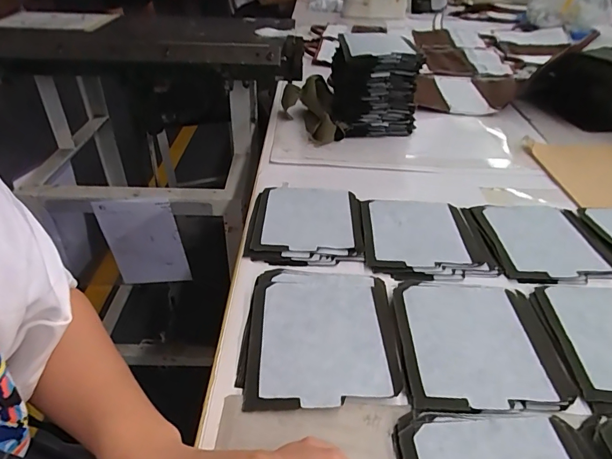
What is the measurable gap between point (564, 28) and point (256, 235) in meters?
1.443

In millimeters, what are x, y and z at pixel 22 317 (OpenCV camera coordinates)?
(-175, 54, 253)

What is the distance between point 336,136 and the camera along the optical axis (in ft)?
2.284

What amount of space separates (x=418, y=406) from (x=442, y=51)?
1.102 meters

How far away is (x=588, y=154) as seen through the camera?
2.364 ft

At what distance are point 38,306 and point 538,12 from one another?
186.8cm

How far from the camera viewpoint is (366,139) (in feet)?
2.355

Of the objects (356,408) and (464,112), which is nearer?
(356,408)

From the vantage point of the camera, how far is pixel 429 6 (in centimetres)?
152.4

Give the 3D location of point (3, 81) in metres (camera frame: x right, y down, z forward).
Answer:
(-0.510, -0.250, 0.690)

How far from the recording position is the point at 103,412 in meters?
0.283

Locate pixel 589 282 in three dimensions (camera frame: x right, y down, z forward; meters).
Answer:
(0.306, 0.058, 0.443)

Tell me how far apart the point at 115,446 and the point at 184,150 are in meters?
1.450

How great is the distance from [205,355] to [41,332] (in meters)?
0.791

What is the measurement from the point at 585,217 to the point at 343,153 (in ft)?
1.168

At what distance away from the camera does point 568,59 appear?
821 millimetres

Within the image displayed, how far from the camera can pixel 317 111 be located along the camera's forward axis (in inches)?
28.64

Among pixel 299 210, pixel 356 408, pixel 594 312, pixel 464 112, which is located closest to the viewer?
pixel 356 408

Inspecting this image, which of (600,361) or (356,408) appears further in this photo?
(600,361)

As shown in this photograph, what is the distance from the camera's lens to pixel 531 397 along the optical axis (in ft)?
1.082

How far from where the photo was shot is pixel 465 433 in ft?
0.996

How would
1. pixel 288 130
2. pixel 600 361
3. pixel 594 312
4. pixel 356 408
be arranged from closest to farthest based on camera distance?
pixel 356 408
pixel 600 361
pixel 594 312
pixel 288 130
